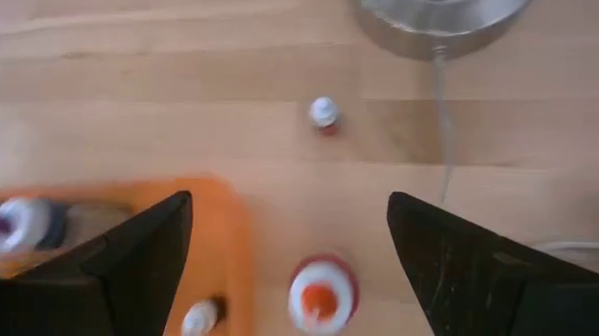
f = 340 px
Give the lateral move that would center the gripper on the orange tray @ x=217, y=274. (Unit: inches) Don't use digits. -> Two inches left.
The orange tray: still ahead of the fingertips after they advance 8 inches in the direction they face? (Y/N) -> N.
